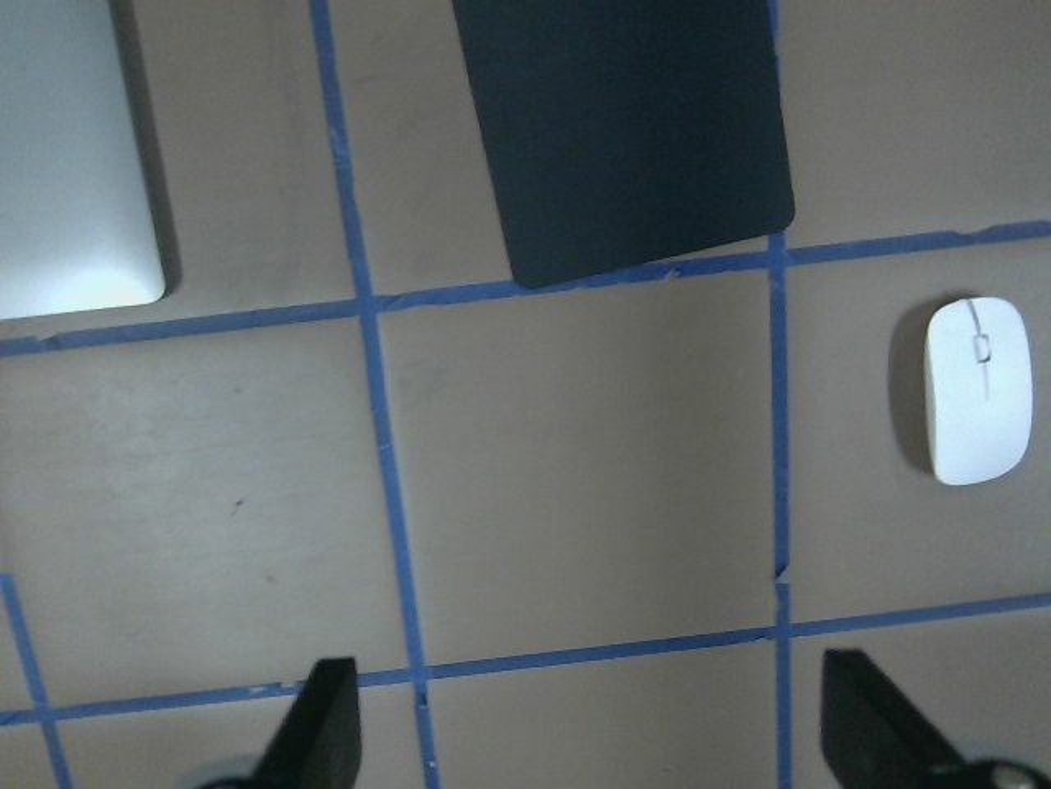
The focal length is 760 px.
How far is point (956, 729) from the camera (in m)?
0.524
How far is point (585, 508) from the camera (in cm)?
47.7
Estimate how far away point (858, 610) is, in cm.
50.0
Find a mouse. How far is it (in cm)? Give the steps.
Location: (976, 354)
Endpoints: (978, 298), (978, 482)
Apparent size = 482 - 298 = 184 px
Real size ≈ 11.2 cm
Depth = focal length * real size / apparent size = 760 * 11.2 / 184 = 46.3 cm
